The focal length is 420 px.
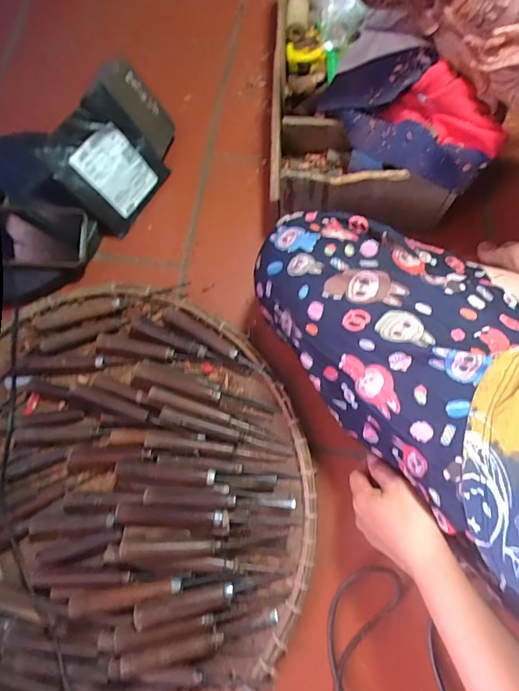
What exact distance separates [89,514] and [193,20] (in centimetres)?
81.9

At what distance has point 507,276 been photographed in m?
0.479

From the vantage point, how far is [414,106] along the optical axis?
45.5 cm

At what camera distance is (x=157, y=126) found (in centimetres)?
58.2

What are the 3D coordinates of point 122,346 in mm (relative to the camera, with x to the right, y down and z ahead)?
(-178, 1, 545)

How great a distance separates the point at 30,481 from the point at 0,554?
86 mm

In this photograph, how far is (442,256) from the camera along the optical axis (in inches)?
18.85

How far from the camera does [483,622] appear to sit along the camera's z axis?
0.285 meters

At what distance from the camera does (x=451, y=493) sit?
32.7 centimetres

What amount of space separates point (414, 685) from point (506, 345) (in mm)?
376

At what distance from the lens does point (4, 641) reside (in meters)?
0.463

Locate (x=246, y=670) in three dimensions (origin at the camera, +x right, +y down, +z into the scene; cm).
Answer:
(-1.3, 34.4, 44.3)

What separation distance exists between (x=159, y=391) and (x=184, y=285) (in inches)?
5.59

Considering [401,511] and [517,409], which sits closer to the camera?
[517,409]

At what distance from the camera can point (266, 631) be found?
0.456m

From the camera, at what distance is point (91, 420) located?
532 millimetres

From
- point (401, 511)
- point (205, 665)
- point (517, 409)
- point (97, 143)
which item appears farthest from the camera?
point (97, 143)

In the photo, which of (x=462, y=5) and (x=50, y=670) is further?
(x=50, y=670)

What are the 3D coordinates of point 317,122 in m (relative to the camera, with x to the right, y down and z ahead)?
(0.071, -0.274, 0.514)

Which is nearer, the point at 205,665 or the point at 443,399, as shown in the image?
the point at 443,399

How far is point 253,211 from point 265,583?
1.554 ft

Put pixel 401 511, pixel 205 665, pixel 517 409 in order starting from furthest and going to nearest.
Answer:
1. pixel 205 665
2. pixel 401 511
3. pixel 517 409

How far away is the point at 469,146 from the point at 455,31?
10.7 cm
